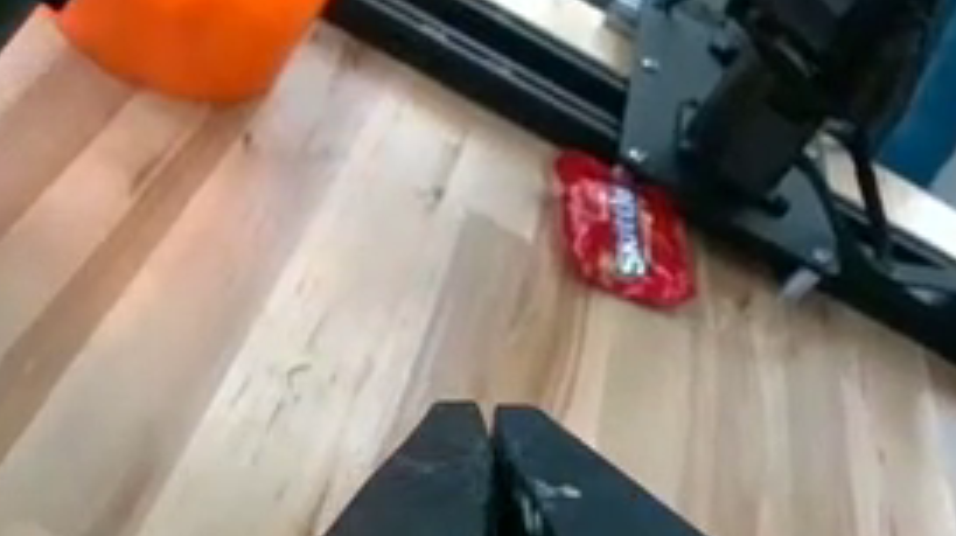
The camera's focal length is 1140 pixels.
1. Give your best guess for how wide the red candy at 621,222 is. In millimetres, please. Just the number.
71
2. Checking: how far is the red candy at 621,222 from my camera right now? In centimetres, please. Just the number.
53.3
